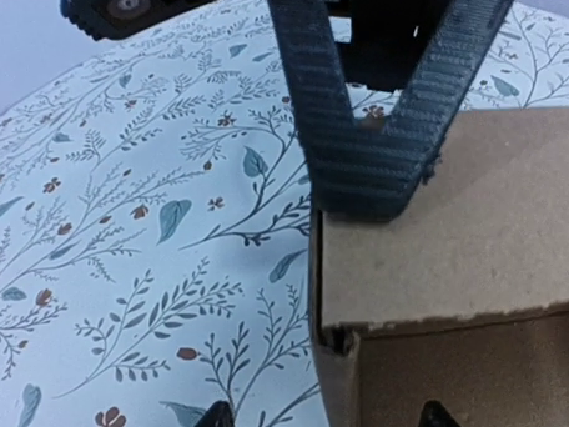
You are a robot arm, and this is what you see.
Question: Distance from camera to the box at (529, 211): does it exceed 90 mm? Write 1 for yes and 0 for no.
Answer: 0

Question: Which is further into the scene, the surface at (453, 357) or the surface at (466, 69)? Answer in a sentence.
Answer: Measured from the camera, the farther of the surface at (453, 357) and the surface at (466, 69) is the surface at (453, 357).

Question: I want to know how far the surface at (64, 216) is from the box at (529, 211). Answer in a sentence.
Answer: The surface at (64, 216) and the box at (529, 211) sit about 273 mm from each other.

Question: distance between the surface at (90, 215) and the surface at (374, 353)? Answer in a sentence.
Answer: The vector from the surface at (90, 215) to the surface at (374, 353) has a length of 196 mm.

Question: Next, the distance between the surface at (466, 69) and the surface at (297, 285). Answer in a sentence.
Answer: The straight-line distance between the surface at (466, 69) and the surface at (297, 285) is 144 mm.

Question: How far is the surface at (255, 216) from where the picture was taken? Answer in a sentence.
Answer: From the lens, the surface at (255, 216) is about 230 mm away.

